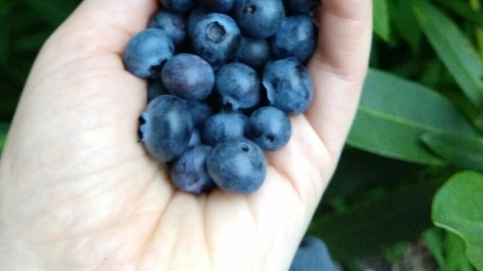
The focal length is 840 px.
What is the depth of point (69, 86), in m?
0.198
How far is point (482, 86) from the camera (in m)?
0.242
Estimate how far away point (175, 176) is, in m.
0.201
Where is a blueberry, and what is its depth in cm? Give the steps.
Position in the image: (166, 128)
Endpoints: (163, 161), (168, 95)
Size in the image = √((168 - 163)² + (161 - 95)²) = 66 px
Real size ≈ 1.6 cm
Distance = focal length × real size / size in the image = 840 × 1.6 / 66 = 20.4 cm
